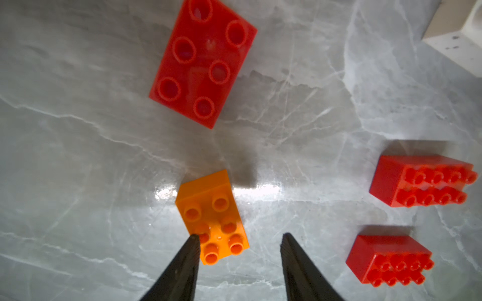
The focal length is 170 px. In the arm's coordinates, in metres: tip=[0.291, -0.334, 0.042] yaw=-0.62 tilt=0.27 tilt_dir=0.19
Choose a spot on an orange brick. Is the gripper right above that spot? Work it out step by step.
Orange brick: at (211, 216)
Where the gripper would land: (237, 234)
Offset right in the image ≈ -0.015 m
Offset up in the image ≈ 0.011 m
Image right, in the arm's axes = (cos(yaw), sin(yaw)) = (cos(-0.62), sin(-0.62)) = (0.814, -0.581)
Image up, in the arm's axes = (-sin(yaw), cos(yaw)) = (0.581, 0.814)
Move = offset right × image right + offset up × image up = -0.015 × (0.814, -0.581) + 0.011 × (0.581, 0.814) = (-0.006, 0.018) m
Goal = tip + move = (0.291, -0.334) + (-0.006, 0.018) = (0.285, -0.316) m
Length of the move = √((-0.006)² + 0.018²) = 0.019 m
Lined up (within 0.02 m)? 0.019 < 0.02, so yes
